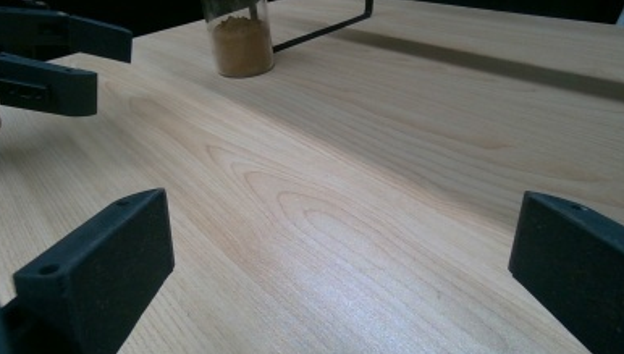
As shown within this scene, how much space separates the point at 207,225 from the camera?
210 mm

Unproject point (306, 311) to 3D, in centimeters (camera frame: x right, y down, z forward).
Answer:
(-0.3, 6.2, 16.3)

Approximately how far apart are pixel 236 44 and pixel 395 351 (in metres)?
0.331

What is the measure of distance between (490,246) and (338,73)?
0.262 m

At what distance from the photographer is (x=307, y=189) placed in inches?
9.20

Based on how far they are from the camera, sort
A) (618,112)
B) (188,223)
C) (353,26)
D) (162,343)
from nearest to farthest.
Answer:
(162,343), (188,223), (618,112), (353,26)

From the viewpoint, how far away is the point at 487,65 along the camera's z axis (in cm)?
40.2

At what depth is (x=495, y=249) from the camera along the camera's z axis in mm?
189

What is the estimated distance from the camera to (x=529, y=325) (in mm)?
155

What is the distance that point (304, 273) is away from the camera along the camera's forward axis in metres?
0.180

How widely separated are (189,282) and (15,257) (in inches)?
4.17

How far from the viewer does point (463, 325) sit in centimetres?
15.6

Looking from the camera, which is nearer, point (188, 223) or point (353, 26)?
point (188, 223)

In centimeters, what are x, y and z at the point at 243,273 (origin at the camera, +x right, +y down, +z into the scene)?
(-3.5, 5.0, 18.1)

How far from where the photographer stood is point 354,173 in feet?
0.808

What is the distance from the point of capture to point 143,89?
14.80 inches

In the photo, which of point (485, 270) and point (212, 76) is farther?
point (212, 76)

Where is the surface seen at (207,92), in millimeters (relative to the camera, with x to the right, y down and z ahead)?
(-109, -87, 363)

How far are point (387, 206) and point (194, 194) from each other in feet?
0.412

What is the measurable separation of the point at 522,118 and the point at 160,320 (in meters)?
0.311

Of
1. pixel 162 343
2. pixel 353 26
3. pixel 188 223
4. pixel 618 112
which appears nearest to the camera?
pixel 162 343

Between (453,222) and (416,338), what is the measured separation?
7.9 centimetres

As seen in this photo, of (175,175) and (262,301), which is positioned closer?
(262,301)
